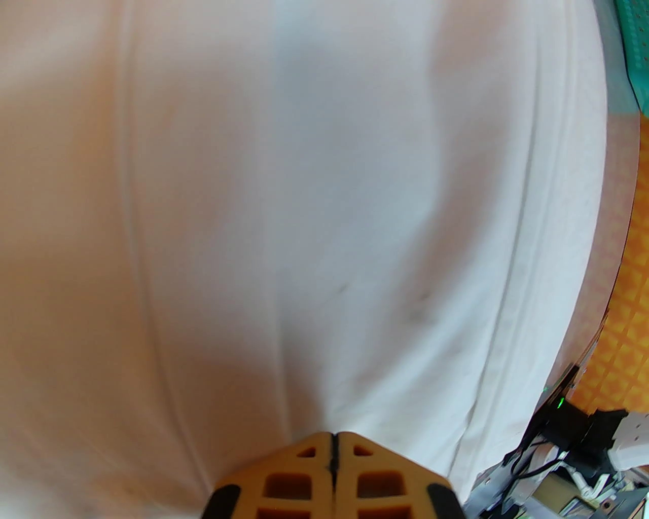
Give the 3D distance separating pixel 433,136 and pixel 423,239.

0.028 metres.

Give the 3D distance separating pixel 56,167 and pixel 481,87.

0.111 metres.

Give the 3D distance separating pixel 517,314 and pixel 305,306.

0.121 metres.

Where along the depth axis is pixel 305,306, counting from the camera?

0.077 metres.

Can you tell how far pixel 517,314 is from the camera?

0.146 metres.

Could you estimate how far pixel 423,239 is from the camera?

0.090 metres.

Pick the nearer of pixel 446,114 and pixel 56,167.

Pixel 56,167.

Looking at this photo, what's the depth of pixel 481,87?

0.086 metres.

